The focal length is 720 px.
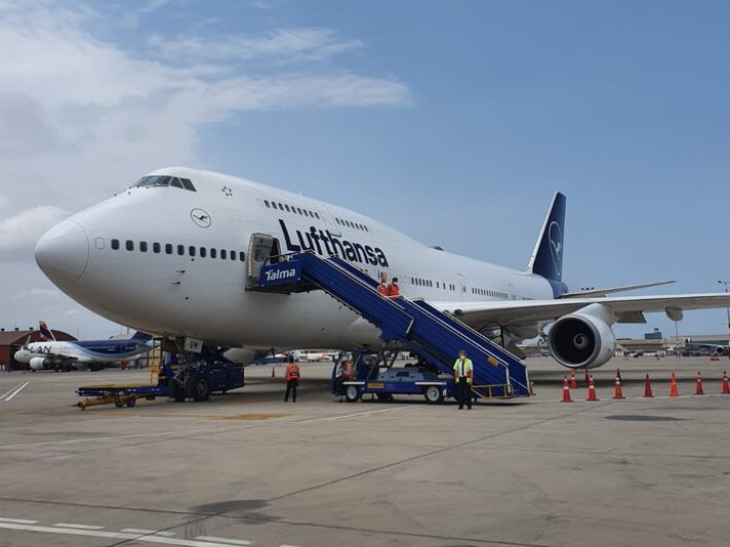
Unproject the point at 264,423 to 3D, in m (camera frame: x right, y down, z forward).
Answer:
(-1.85, 2.75, 13.19)

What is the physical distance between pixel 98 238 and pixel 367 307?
6673 millimetres

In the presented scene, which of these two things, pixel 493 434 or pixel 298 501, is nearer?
pixel 298 501

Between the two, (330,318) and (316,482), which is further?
(330,318)

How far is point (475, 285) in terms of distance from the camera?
30804 mm

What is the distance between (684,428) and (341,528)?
7.50 meters

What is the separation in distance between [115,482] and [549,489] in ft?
14.2

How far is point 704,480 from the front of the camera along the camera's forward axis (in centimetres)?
680

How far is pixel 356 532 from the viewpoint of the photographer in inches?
206

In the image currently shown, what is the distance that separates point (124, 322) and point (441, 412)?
774 cm

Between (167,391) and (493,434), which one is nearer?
(493,434)

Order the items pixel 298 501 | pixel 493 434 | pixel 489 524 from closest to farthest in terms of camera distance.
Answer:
pixel 489 524 → pixel 298 501 → pixel 493 434

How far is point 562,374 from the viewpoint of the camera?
33422 mm

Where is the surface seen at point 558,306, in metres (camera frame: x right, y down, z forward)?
(6.16, 1.06, 22.92)

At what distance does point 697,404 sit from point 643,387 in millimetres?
6413

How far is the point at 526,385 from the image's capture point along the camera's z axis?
17638 millimetres

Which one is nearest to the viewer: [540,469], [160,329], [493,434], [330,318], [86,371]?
[540,469]

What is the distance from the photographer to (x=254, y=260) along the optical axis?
18.4 meters

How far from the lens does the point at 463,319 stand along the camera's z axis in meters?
24.3

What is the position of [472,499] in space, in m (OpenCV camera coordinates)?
(0.93, 1.97, 6.26)

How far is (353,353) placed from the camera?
19.8 metres

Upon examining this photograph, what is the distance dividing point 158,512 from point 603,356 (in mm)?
17169

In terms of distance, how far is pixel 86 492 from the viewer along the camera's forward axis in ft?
22.7
